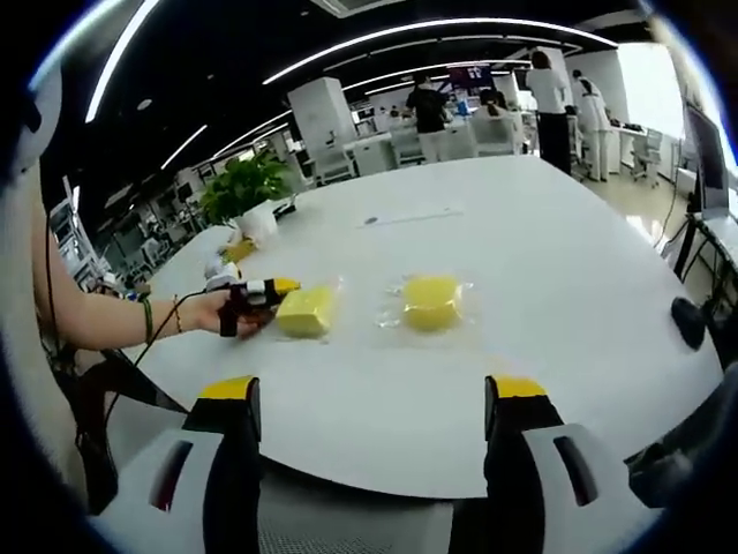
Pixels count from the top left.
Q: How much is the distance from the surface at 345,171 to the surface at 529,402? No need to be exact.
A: 3604mm
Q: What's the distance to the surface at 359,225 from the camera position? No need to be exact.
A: 682mm
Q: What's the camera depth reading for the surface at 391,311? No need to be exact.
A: 377mm
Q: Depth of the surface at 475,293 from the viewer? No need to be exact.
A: 350mm
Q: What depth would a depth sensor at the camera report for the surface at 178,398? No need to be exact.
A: 320mm
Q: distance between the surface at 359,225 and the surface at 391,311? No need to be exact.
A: 367mm
